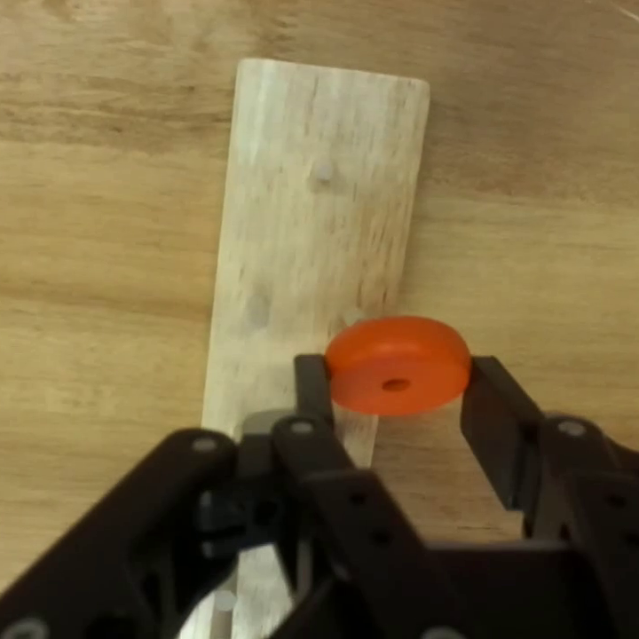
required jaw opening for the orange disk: 3.4 cm
